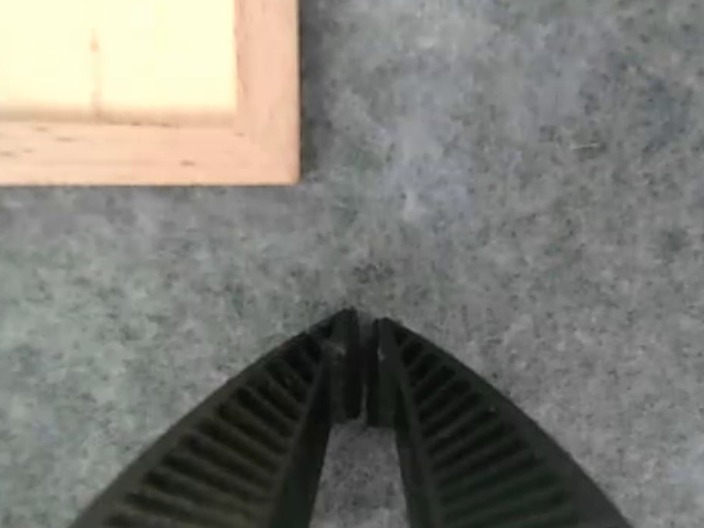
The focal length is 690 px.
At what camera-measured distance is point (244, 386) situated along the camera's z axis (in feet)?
0.336

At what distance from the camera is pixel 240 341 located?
0.120m

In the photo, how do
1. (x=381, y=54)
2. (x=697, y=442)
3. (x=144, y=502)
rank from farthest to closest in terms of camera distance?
(x=697, y=442) > (x=381, y=54) > (x=144, y=502)

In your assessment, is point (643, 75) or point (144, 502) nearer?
point (144, 502)

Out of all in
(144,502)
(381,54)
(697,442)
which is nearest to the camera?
(144,502)

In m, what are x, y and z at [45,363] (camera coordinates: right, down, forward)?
(-0.050, 0.016, 0.118)

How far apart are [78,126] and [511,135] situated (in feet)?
0.230

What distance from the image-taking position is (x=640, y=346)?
0.128 m

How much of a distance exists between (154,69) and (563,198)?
72 millimetres

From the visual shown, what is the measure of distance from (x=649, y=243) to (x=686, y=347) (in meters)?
0.022

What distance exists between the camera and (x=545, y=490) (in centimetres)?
8.5

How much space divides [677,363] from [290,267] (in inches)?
2.92

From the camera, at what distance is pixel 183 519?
83mm

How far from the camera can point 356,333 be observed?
0.119m

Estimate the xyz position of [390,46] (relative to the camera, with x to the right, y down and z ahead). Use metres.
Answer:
(0.006, -0.036, 0.113)

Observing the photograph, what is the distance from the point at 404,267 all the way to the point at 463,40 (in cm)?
4.0

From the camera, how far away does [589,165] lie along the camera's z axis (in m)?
0.120

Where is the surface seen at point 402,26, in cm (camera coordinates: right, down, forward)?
(0.8, -3.9, 11.2)

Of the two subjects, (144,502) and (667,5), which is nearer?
(144,502)

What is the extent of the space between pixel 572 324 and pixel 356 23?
0.065 metres

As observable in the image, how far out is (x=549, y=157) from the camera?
4.67 inches

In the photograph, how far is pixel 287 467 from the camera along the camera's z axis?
9.1 cm
